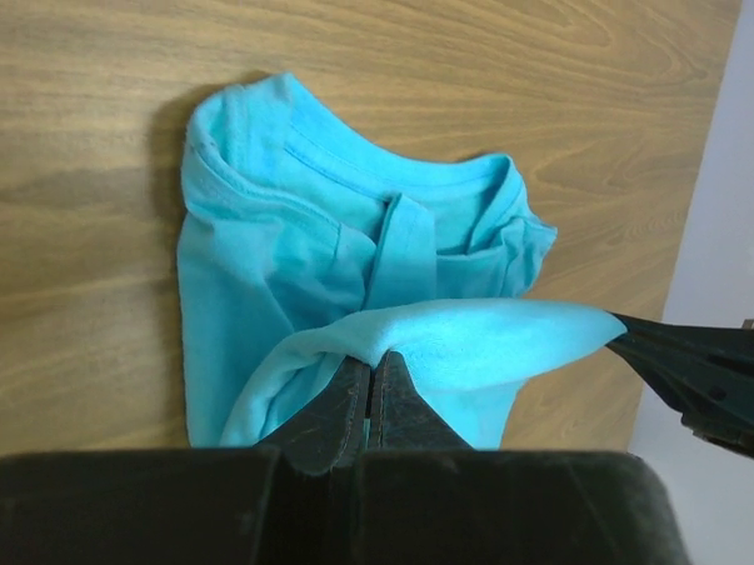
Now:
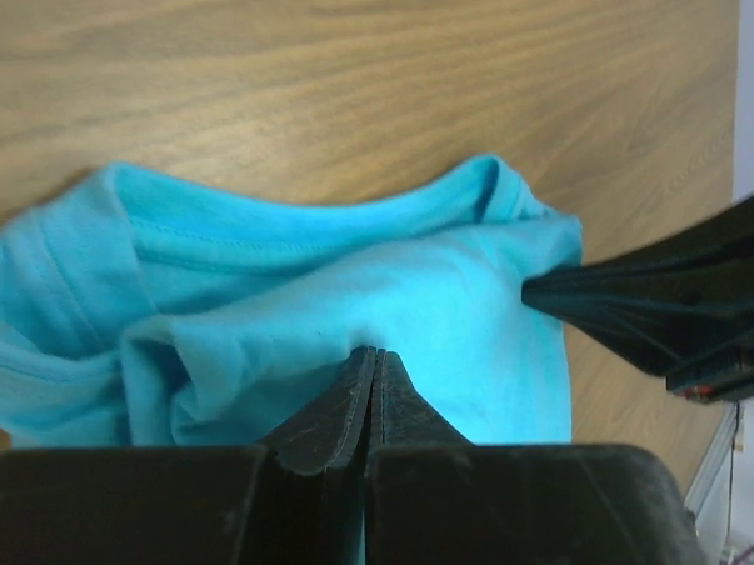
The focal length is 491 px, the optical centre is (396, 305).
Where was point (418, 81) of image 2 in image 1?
[487, 51]
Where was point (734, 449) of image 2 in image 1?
hidden
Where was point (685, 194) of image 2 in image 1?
[640, 245]
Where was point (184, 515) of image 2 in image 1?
on the gripper
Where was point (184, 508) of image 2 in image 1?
on the gripper
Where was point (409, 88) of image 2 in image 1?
[481, 53]
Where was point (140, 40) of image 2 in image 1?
out of view
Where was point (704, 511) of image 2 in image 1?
hidden
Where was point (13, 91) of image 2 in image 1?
out of view
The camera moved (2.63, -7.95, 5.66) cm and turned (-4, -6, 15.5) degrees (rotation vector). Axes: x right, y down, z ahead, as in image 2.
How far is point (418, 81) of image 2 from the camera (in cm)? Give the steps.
In image 1: (487, 51)
Lens distortion: small
Corrected for the turn = (487, 51) rotated by (4, 6, -15.5) degrees = (465, -22)
Parallax in y = -22 − 81 = -103 px
Pixels from centre = -22 − 305 = -327 px
Depth = (focal length × move down − pixels from centre × move ahead) / parallax = (491 × (-7.95) − (-327) × 5.66) / (-103) = (-3903.45 − (-1850.82)) / (-103) = -2052.63 / (-103) = 19.9 cm
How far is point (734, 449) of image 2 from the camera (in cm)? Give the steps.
In image 1: hidden, so can't triangulate
Estimated depth ≈ 78.3 cm
